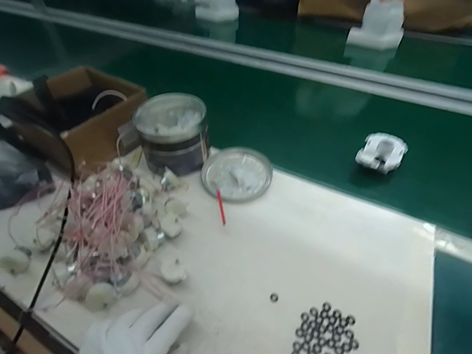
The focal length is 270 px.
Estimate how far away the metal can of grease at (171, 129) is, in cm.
53.0
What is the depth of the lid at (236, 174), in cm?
53.1
